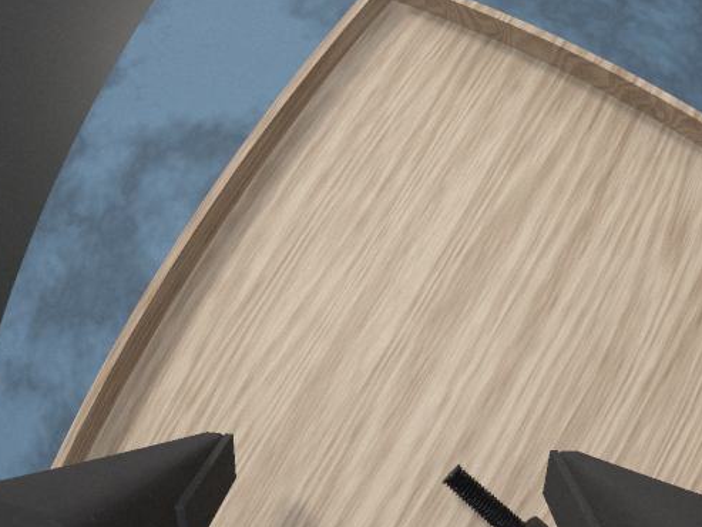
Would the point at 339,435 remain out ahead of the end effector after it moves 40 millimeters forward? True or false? False
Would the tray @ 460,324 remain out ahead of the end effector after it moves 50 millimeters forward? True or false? False
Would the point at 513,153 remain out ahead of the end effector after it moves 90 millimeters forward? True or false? False
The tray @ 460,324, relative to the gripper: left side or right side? right
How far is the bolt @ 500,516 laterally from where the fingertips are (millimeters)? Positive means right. 24
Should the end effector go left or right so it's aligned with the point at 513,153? right
